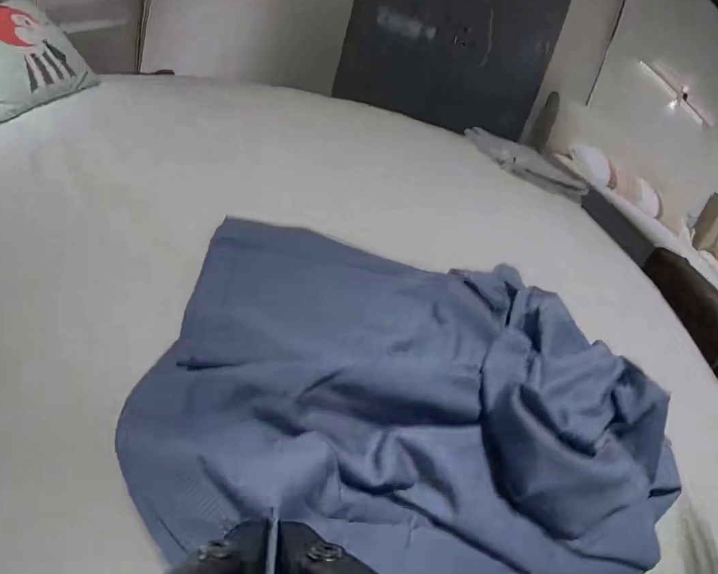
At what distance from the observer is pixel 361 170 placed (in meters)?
0.589

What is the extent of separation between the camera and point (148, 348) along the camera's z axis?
0.703ft

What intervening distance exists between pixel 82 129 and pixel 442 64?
8.530ft

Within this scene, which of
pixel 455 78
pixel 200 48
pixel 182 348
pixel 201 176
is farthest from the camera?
pixel 455 78

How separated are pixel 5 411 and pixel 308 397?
183 mm

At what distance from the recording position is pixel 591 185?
2.161 meters

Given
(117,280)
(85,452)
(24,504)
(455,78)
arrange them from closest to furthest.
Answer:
(24,504), (85,452), (117,280), (455,78)

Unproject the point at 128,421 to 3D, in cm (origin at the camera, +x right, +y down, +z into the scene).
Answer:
(-12.1, 6.8, 16.9)

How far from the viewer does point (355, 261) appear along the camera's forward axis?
35.8cm

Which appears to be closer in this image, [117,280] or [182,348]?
[182,348]

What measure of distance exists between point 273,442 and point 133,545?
0.293 feet

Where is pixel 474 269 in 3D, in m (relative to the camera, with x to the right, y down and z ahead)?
(0.132, -0.023, 0.434)

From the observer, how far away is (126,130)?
1.729ft

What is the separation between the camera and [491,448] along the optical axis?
0.746 feet

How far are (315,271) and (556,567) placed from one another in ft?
0.936

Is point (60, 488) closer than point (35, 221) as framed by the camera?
Yes

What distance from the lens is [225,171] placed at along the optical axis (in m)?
0.455

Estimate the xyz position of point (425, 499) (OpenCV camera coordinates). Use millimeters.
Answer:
(41, 114, 189)

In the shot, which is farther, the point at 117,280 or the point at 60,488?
the point at 117,280

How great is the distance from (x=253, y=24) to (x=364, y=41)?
28.61 inches

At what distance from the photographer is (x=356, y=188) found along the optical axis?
519 millimetres

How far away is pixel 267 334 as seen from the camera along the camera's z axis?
249 mm

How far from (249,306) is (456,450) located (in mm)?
171
